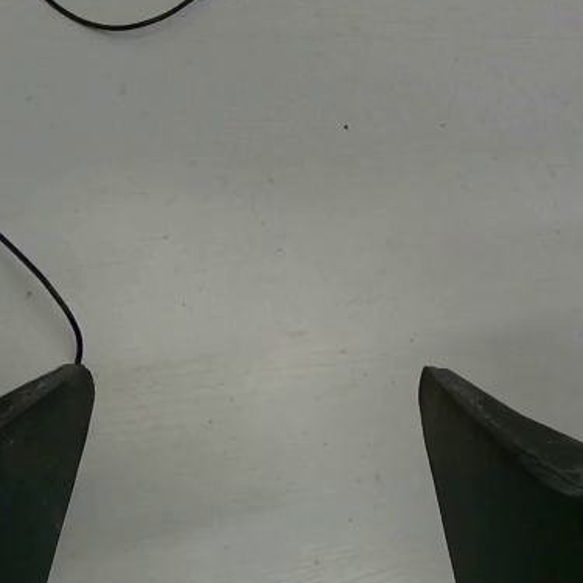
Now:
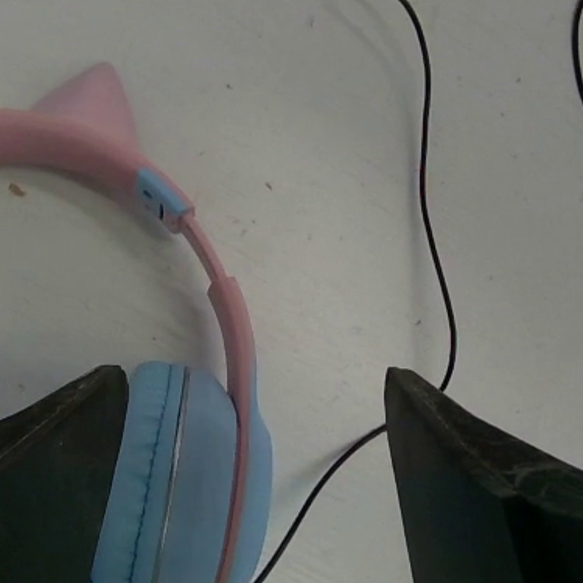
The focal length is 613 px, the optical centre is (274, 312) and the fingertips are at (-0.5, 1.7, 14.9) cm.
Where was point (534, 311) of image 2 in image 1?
[139, 212]
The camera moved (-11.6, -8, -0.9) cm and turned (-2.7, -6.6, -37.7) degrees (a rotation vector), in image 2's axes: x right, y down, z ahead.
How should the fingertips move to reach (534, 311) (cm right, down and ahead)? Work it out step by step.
Match in image 1: (139, 212)
Lens distortion: small
Without the rotation = (139, 212) rotated by (2.7, 6.6, 37.7) degrees = (303, 146)
Disparity in x = 303 - 534 = -231 px
Pixels from centre = 303 - 274 = 29 px
Depth = (focal length * move right - pixels from centre * move ahead) / disparity = (613 * (-11.6) - 29 * (-0.9)) / (-231) = (-7110.8 - (-26.1)) / (-231) = -7084.7 / (-231) = 30.7 cm
Right of the camera = (x - centre x) * depth / focal length = (534 - 274) * 30.7 / 613 = 13.0 cm
Down from the camera = (y - centre y) * depth / focal length = (311 - 312) * 30.7 / 613 = -0.1 cm
From the fingertips = (right, down, depth) - fingertips = (13.0, -0.1, 30.7) - (-0.5, 1.7, 14.9) = (13.5, -1.8, 15.8) cm
Is that point where the fingertips would close? no
